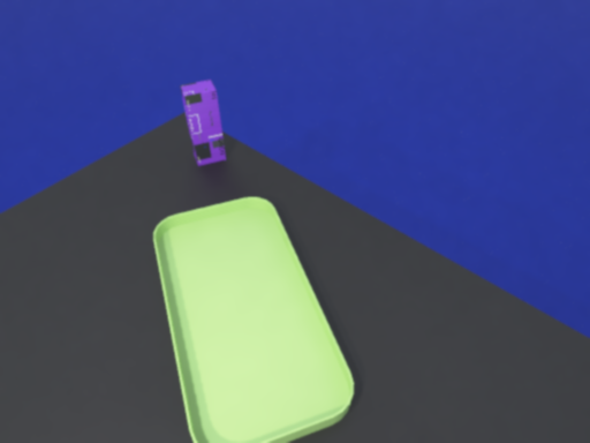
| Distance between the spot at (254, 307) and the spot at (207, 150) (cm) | 31.2 centimeters |
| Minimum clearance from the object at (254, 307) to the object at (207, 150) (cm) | 12.9 centimeters |
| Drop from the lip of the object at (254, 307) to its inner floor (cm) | 2.2 centimeters |
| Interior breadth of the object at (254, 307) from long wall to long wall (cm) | 17.8 centimeters |
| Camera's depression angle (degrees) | 47 degrees |
